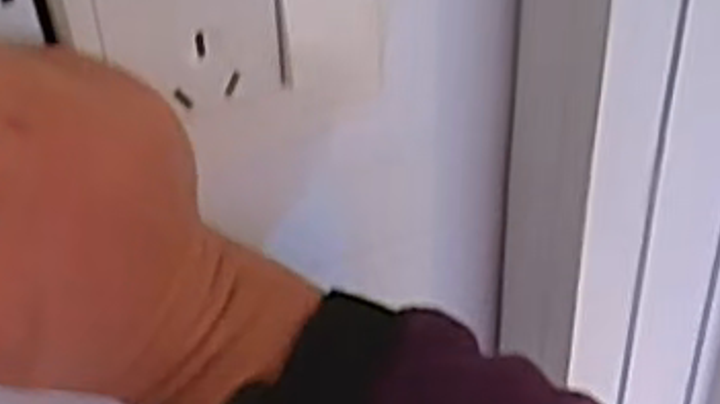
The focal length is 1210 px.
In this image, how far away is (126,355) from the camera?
283 millimetres

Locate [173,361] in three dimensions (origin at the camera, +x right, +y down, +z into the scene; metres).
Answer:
(-0.045, 0.039, 0.289)

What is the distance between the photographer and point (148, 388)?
0.291 metres

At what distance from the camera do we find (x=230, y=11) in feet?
0.975

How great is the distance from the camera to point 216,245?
1.011 feet

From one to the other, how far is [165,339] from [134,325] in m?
0.010

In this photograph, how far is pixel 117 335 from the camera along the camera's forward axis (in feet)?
0.913

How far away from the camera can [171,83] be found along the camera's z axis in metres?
0.299

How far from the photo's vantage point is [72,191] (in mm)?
257

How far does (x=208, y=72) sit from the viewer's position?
0.999ft

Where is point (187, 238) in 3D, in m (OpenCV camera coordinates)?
(-0.043, 0.009, 0.298)

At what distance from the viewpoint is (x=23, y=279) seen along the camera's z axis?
25.2cm

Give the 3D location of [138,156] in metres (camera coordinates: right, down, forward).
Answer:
(-0.051, -0.010, 0.272)

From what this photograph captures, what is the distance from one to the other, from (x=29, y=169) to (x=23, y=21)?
50 mm
